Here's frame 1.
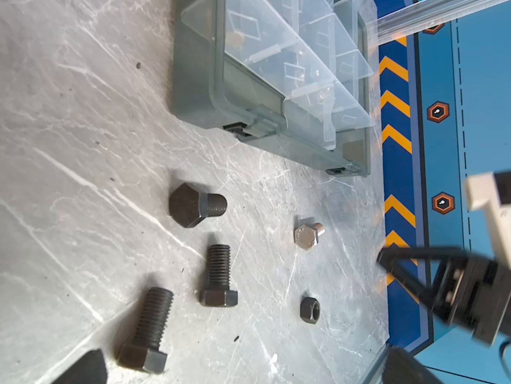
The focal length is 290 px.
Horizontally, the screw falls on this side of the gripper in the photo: left
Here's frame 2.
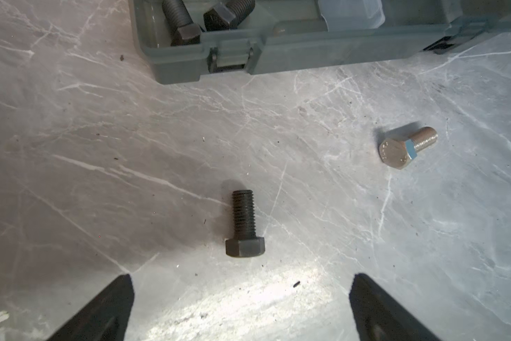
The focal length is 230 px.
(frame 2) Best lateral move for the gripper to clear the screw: left.
